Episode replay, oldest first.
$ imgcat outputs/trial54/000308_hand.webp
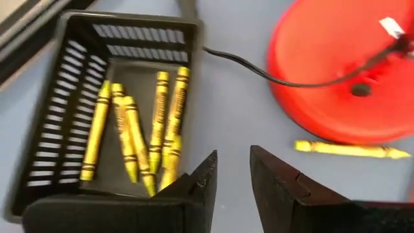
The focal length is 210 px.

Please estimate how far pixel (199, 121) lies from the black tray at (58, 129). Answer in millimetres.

The distance is about 113 millimeters.

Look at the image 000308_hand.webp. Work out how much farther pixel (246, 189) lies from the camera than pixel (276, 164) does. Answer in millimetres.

Around 97 millimeters deeper.

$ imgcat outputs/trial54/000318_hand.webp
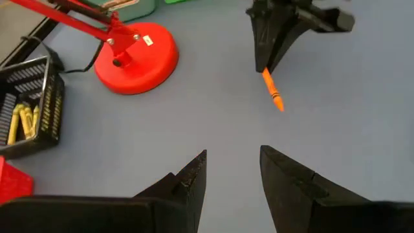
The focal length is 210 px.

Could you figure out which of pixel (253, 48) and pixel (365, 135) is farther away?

Pixel (253, 48) sits farther back.

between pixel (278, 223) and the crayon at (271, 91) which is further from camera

That's the crayon at (271, 91).

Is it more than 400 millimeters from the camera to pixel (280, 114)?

no

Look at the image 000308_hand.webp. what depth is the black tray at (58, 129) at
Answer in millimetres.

It's about 161 millimeters away.

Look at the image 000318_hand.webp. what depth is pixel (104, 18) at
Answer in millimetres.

Approximately 271 millimeters.

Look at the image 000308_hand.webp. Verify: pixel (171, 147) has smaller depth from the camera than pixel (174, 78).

yes

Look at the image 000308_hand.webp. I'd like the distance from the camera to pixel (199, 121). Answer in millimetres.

Roughly 192 millimeters from the viewpoint.

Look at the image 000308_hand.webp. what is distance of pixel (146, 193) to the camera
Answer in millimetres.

180 millimeters, roughly.

